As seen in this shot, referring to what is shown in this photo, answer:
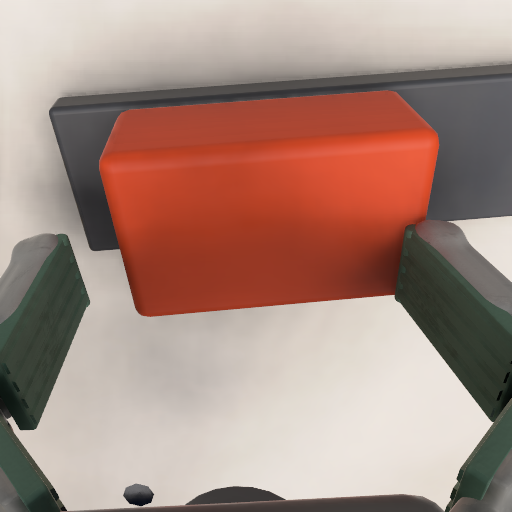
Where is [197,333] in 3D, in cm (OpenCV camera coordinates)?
(-2.5, 3.3, 20.8)

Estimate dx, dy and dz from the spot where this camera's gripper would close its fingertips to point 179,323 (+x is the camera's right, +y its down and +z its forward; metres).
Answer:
(-0.030, 0.028, 0.068)

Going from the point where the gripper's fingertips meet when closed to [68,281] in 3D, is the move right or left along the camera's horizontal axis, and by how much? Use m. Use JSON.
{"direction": "left", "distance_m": 0.047}

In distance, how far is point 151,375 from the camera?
221 millimetres

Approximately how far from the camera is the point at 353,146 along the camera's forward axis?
0.365ft

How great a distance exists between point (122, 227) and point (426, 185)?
0.075m

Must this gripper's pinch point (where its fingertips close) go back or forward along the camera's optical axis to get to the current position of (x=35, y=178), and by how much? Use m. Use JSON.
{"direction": "forward", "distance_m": 0.025}

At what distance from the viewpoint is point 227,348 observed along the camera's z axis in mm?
215

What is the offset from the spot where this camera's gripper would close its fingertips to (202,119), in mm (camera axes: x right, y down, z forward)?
(-12, -35, -12)

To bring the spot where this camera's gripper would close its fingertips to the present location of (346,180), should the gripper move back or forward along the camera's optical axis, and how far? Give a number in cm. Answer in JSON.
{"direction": "back", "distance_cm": 2.1}

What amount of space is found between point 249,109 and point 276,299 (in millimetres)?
52

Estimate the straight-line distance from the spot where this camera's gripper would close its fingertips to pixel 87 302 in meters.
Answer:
0.049

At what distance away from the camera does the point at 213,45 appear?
0.142 m

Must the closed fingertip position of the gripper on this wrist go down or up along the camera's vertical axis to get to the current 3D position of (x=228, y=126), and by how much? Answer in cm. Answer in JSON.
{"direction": "up", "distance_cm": 3.2}

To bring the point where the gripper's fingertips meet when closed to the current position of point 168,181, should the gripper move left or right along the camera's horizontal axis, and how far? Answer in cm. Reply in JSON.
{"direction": "left", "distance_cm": 1.9}

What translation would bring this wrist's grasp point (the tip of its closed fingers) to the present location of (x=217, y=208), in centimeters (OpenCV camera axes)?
(-0.8, -1.2, -1.9)

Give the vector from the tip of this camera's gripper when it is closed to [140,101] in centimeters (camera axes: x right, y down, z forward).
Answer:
(-3.1, -4.5, 0.3)

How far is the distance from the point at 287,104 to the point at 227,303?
0.056m

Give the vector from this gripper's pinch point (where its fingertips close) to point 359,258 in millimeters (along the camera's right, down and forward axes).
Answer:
(29, 0, -7)

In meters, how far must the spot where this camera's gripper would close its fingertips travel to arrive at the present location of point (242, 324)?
0.077
